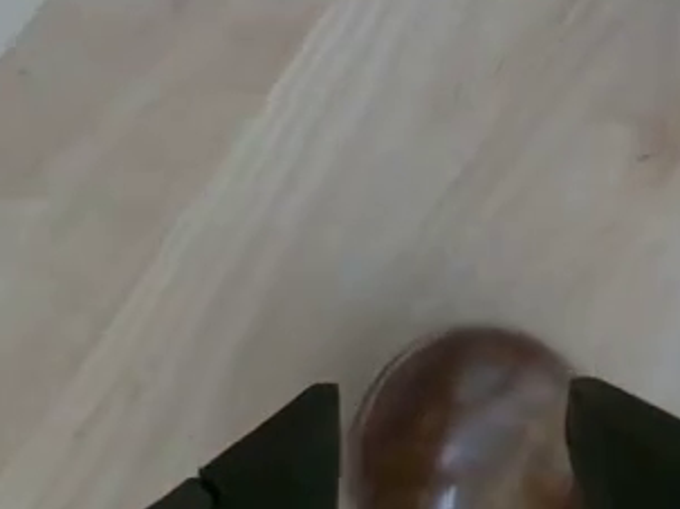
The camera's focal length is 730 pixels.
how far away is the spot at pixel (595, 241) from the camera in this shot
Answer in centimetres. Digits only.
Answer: 17.3
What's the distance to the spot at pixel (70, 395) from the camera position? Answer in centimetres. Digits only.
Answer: 15.1
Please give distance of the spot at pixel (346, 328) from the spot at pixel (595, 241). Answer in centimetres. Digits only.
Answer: 6.5
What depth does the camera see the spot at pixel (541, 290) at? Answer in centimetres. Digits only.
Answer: 17.0
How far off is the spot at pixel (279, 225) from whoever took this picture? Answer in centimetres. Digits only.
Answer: 16.0
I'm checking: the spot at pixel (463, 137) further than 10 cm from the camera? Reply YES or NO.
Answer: YES
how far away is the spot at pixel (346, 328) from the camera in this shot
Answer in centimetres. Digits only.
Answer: 16.2
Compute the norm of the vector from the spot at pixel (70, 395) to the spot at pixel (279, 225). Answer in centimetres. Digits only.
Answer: 5.6
